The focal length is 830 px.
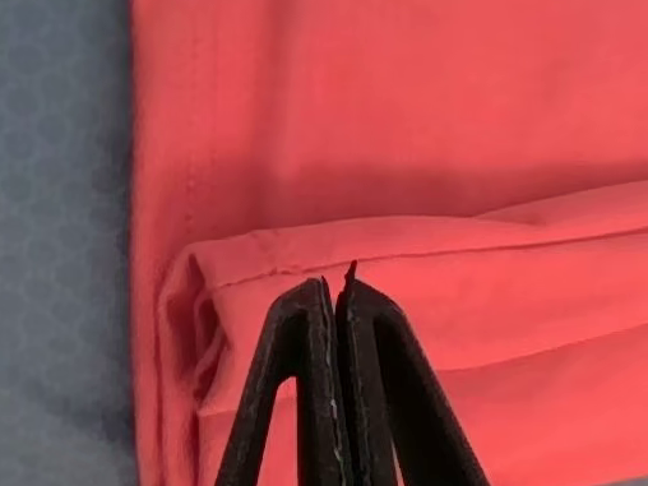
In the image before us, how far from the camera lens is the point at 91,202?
0.600 ft

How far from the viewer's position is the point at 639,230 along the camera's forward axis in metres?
0.238

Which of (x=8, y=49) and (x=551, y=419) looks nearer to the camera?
(x=8, y=49)

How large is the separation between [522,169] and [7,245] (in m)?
0.133

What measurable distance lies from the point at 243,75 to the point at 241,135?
1.3 centimetres

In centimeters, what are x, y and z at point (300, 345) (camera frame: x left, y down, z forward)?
(0.3, 1.4, 11.5)

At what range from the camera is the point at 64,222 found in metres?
0.181

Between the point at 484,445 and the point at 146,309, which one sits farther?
the point at 484,445

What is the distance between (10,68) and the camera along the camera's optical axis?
17.1cm

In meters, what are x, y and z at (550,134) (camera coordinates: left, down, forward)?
(-0.060, -0.028, 0.232)

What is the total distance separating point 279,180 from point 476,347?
0.068m

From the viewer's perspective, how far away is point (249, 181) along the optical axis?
190 mm

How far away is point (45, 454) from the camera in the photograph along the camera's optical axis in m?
0.199

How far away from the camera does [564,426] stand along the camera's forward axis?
24.6 cm

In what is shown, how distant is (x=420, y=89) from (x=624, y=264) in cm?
7.6

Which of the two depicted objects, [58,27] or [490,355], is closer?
[58,27]

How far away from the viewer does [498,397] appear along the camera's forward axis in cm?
23.0

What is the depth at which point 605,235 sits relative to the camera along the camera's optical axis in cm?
23.2

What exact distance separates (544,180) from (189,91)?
103mm

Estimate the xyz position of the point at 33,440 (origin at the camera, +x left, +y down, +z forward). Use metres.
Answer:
(0.071, 0.048, 0.195)
